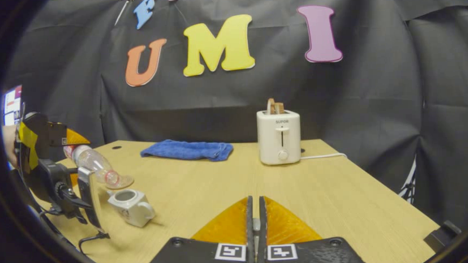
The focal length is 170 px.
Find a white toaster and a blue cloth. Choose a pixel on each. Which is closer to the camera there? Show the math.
White toaster: at (276, 125), depth ≈ 49.1 cm
Blue cloth: at (171, 149), depth ≈ 62.4 cm
Compare the depths: 49.1 < 62.4
Closer: white toaster
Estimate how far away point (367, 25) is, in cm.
54.2
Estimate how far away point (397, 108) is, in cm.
56.4
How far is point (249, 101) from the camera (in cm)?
73.4
